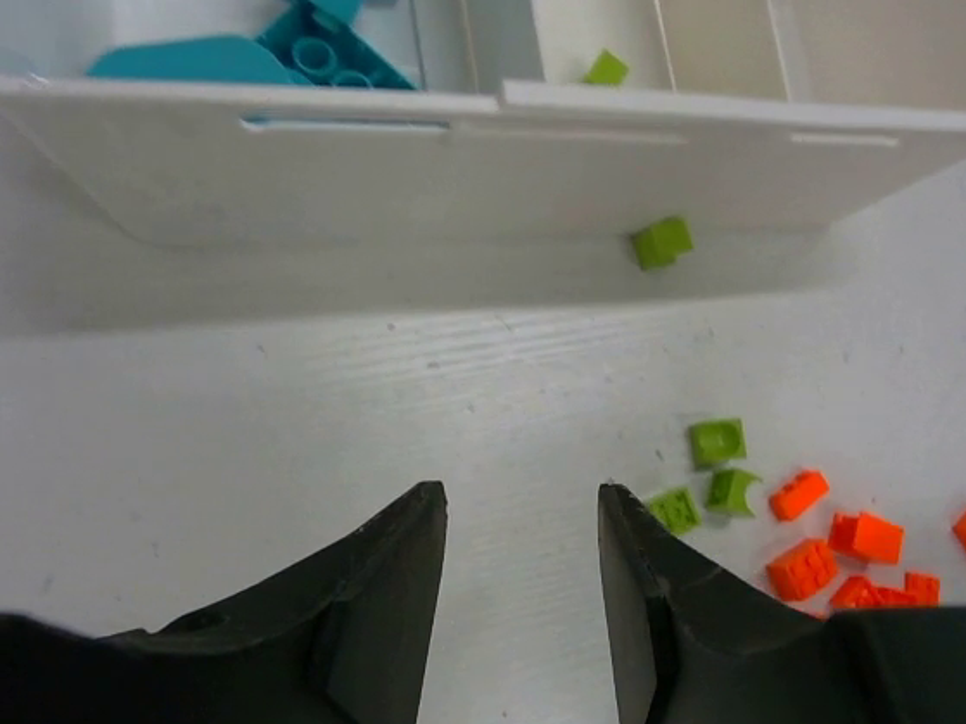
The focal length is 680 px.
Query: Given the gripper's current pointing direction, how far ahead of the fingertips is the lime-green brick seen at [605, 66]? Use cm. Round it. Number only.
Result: 19
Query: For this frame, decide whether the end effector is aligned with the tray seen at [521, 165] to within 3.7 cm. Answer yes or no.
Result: yes
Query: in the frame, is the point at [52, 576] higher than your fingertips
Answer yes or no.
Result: no
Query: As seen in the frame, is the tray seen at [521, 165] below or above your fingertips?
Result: above
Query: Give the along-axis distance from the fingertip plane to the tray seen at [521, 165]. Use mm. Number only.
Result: 99
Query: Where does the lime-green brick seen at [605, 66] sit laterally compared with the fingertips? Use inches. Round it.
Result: 1 to the right
